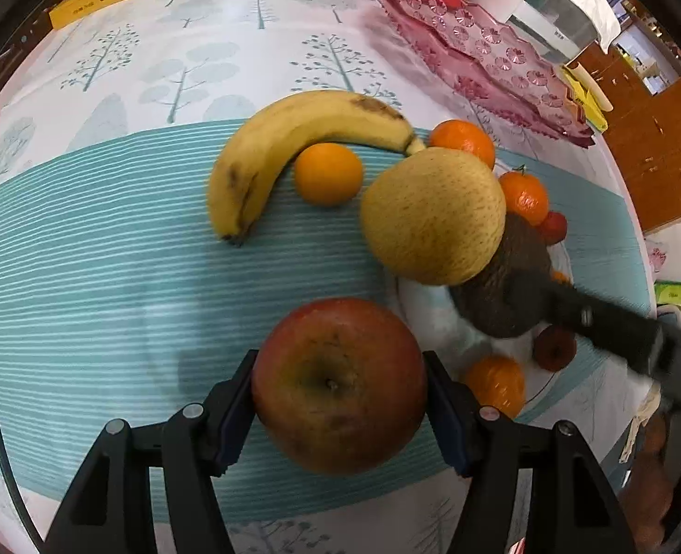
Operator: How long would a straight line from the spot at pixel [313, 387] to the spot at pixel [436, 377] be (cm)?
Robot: Approximately 4.4 cm.
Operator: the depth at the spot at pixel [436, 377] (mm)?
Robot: Approximately 93 mm.
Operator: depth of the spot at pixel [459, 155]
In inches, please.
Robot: 3.7 in or so.
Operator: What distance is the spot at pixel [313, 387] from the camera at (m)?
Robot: It's 0.079 m away.
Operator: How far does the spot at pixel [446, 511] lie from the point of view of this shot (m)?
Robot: 0.127 m from the camera.
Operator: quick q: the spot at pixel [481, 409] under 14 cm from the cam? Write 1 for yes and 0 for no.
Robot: 1
